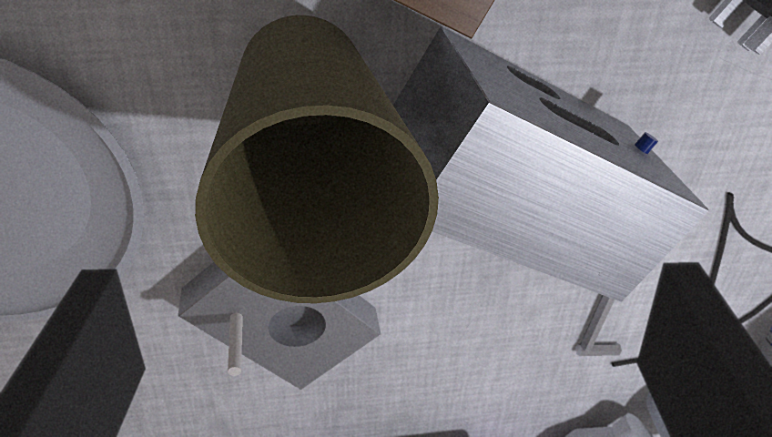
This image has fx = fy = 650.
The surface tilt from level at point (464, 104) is 90 degrees.
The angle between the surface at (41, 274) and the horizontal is 14 degrees.
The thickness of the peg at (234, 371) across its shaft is 6 millimetres.
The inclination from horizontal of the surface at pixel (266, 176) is 84 degrees.
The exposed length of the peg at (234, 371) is 37 millimetres.
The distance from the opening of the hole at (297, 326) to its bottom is 16 millimetres.
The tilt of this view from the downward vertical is 38 degrees.
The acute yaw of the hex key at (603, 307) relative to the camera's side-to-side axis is 82 degrees.
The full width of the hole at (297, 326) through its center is 31 millimetres.
